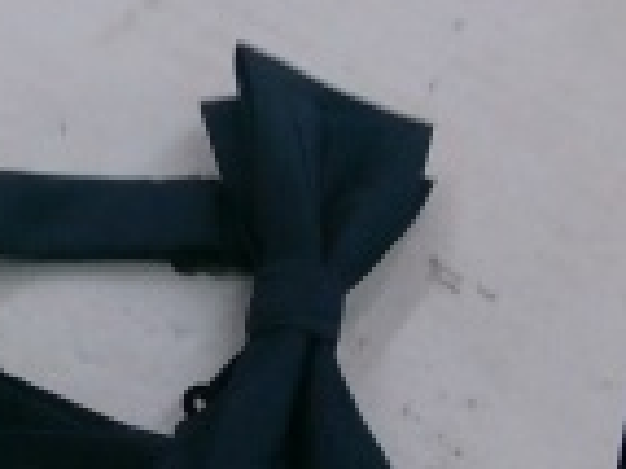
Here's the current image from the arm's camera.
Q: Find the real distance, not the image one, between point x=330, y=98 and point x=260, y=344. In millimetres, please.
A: 63 millimetres.
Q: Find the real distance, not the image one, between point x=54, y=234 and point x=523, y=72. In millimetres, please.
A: 133 millimetres.
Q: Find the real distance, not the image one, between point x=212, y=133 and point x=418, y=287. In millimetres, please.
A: 54 millimetres.
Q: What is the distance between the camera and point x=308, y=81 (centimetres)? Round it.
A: 21 centimetres.
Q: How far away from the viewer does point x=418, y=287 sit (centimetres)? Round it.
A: 21 centimetres.
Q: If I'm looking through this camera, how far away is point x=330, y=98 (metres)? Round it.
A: 0.21 metres.
